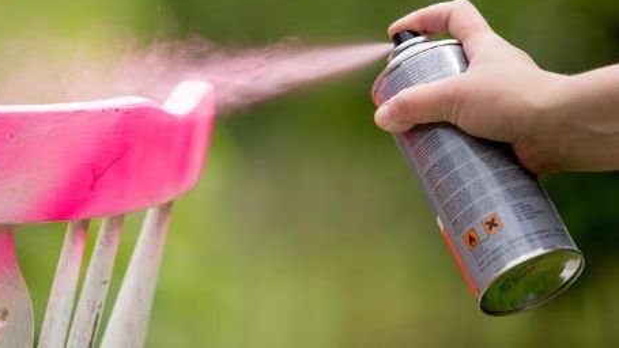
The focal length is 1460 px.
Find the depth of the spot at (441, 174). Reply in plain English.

The image puts the spot at (441, 174) at a depth of 854 millimeters.

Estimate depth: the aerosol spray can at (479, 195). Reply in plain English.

Measured from the camera, the aerosol spray can at (479, 195) is 836 millimeters away.

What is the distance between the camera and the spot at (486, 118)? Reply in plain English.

Looking through the camera, the spot at (486, 118) is about 844 millimeters away.

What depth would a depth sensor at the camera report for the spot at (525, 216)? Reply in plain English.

In camera coordinates, the spot at (525, 216) has a depth of 825 millimeters.

